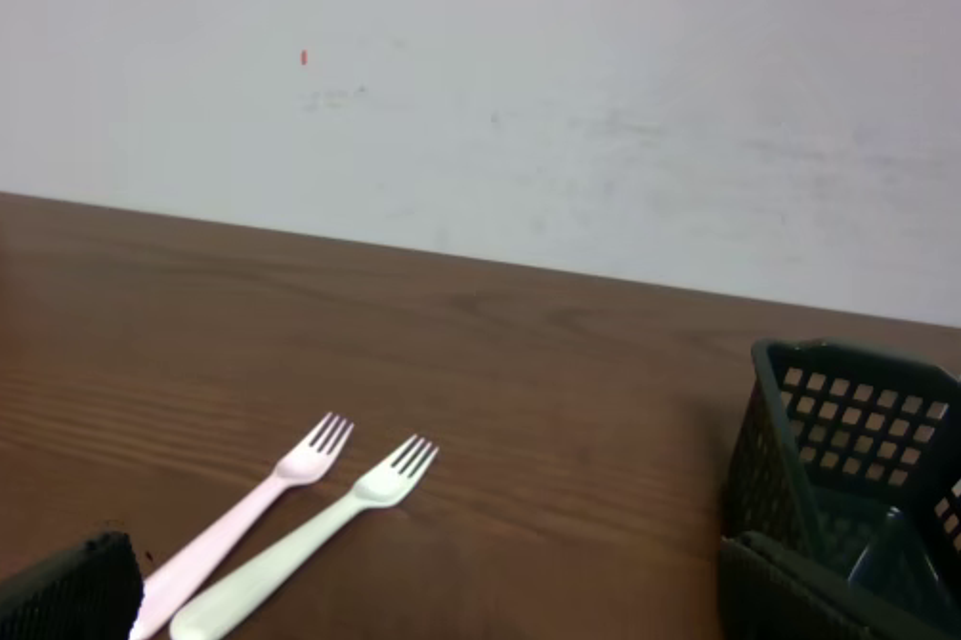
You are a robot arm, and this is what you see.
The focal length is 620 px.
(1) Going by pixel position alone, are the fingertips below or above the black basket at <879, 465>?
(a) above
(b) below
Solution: (b)
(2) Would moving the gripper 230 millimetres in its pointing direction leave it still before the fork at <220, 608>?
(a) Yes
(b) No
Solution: (b)
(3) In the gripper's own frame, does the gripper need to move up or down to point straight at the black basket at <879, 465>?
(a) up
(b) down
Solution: (b)
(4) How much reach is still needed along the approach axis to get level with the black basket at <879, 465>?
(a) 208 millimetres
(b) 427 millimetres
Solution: (a)
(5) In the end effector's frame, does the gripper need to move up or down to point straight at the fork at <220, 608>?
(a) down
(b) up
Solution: (a)
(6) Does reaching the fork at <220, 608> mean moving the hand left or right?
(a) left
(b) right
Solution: (a)
